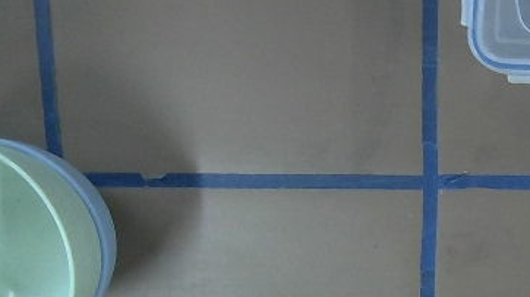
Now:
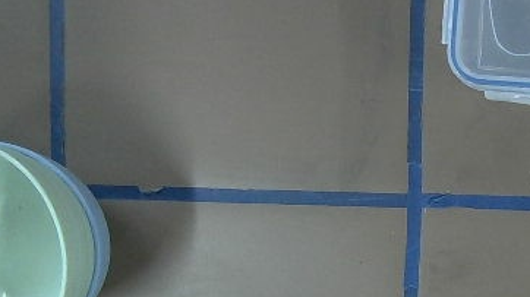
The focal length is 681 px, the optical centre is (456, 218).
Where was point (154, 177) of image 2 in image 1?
[157, 164]
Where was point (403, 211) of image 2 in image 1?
[418, 193]
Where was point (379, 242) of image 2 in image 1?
[395, 225]
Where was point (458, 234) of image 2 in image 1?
[476, 216]
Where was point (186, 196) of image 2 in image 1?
[191, 183]
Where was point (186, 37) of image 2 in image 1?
[182, 12]
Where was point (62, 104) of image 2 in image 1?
[53, 87]
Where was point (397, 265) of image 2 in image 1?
[413, 248]
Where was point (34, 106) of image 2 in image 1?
[23, 89]
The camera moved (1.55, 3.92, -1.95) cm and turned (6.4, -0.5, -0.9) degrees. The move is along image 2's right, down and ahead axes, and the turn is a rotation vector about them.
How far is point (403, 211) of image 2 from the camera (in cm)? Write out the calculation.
Match in image 1: (418, 193)
Lens distortion: small
With the camera's turn undone = (418, 193) rotated by (-6.4, 0.5, 0.9) degrees = (424, 269)
Disparity in y = 269 − 211 = 58 px
Pixels from centre = 269 − 218 = 51 px
Depth = (focal length × move down − pixels from centre × move ahead) / disparity = (681 × 3.92 − 51 × (-1.95)) / 58 = (2669.52 − (-99.45)) / 58 = 2768.97 / 58 = 47.7 cm
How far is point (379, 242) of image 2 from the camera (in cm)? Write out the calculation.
Match in image 1: (395, 225)
Lens distortion: small
With the camera's turn undone = (395, 225) rotated by (-6.4, 0.5, 0.9) degrees = (400, 301)
Disparity in y = 301 − 242 = 59 px
Pixels from centre = 301 − 218 = 83 px
Depth = (focal length × move down − pixels from centre × move ahead) / disparity = (681 × 3.92 − 83 × (-1.95)) / 59 = (2669.52 − (-161.85)) / 59 = 2831.37 / 59 = 48.0 cm
